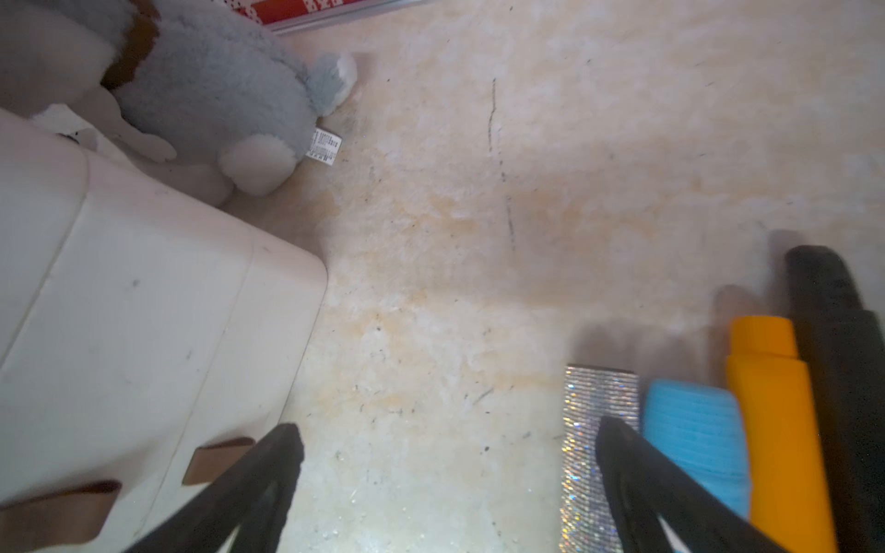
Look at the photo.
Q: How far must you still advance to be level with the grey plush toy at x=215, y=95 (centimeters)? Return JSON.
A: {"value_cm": 18.8}
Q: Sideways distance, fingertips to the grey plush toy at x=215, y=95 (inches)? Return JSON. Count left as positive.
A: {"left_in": 6.6}
